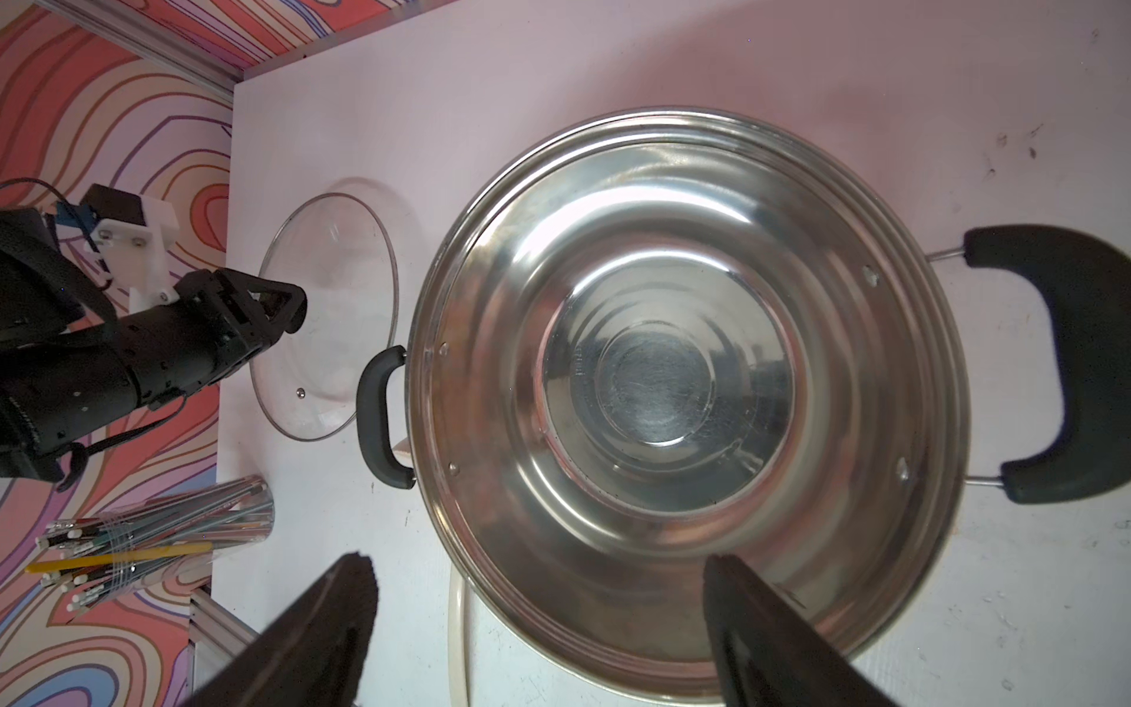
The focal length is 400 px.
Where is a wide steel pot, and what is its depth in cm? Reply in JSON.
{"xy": [685, 379], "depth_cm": 29.0}
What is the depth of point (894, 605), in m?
0.147
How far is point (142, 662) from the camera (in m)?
0.573
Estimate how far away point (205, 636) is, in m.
0.593
